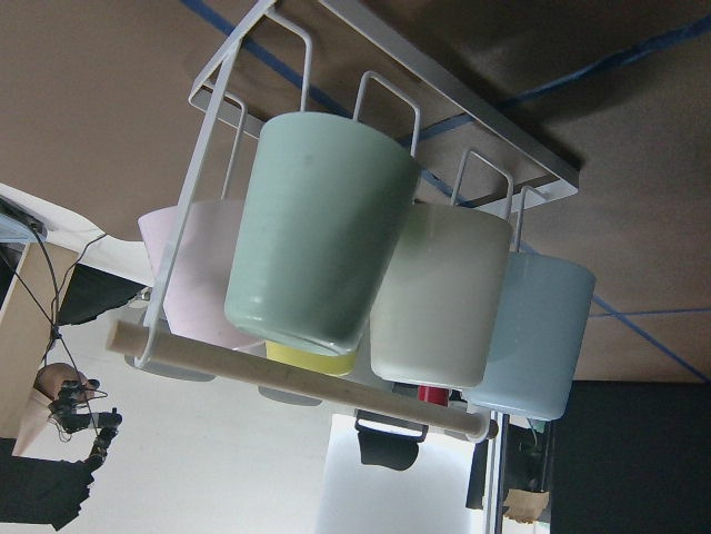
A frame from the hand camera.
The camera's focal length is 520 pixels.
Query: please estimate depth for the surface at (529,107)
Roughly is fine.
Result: 12 inches
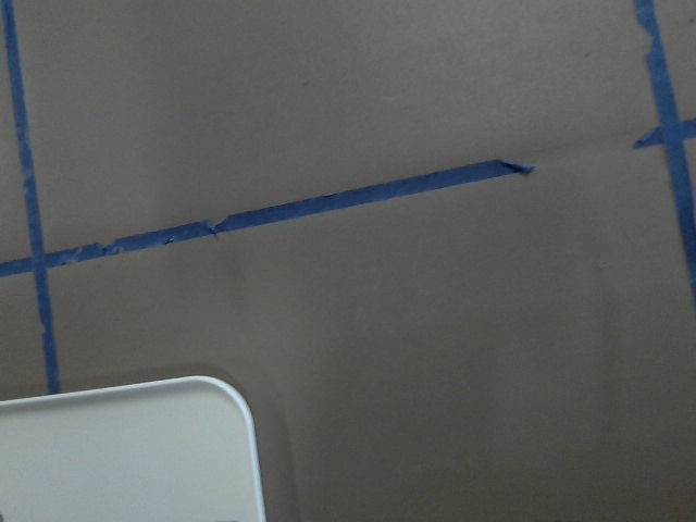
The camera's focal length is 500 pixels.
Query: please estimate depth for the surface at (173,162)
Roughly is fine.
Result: 13 inches
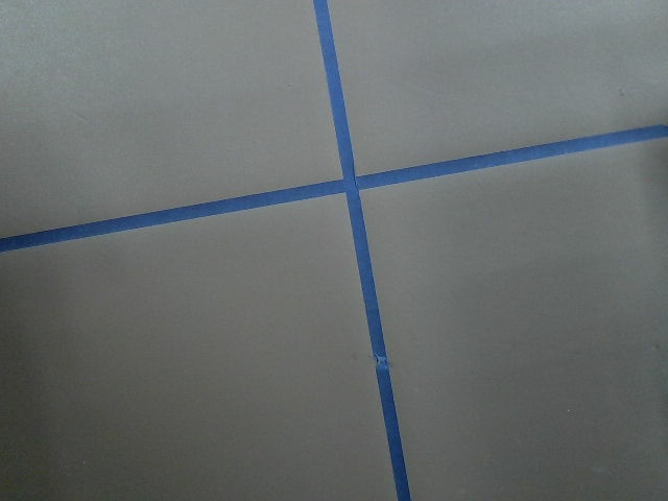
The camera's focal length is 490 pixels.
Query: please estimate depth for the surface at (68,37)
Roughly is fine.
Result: 14 inches
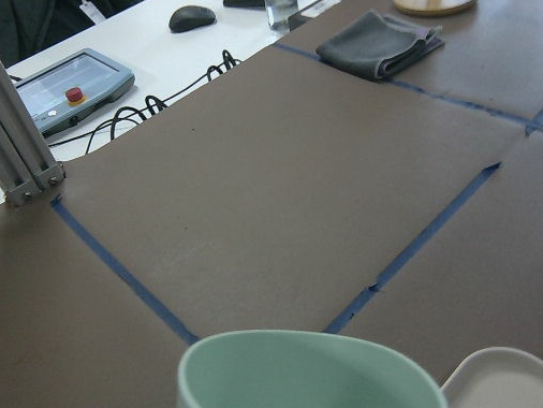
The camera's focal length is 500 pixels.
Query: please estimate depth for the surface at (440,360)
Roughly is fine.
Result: 14 inches
